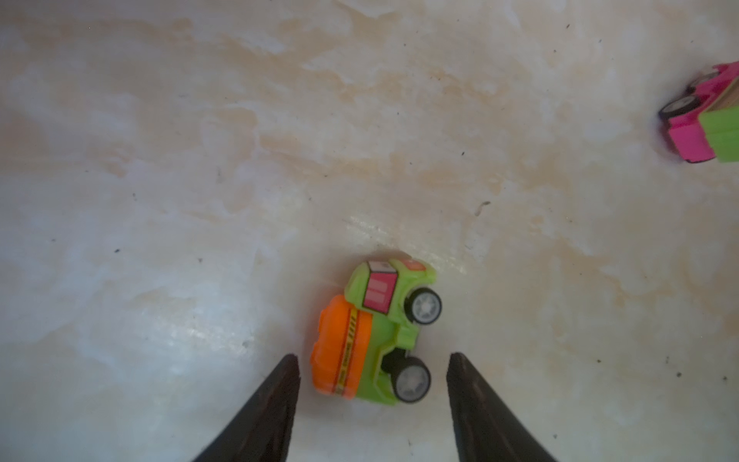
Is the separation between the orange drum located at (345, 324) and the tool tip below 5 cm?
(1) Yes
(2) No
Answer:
1
